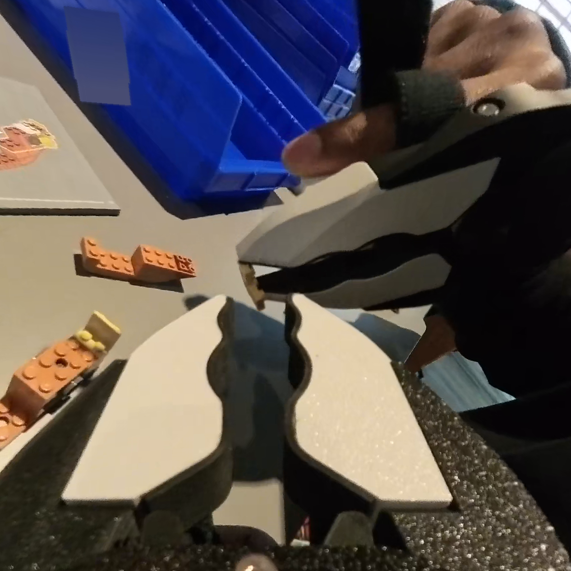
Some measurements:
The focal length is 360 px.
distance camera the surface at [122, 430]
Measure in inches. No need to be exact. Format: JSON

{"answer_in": 3}

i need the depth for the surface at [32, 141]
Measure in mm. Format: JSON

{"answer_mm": 250}

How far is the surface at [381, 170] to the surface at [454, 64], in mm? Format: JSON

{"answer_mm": 73}

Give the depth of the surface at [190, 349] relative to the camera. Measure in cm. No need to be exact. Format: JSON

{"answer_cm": 9}

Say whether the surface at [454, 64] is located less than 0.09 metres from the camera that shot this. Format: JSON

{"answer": false}

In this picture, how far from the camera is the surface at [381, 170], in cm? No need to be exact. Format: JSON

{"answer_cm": 13}

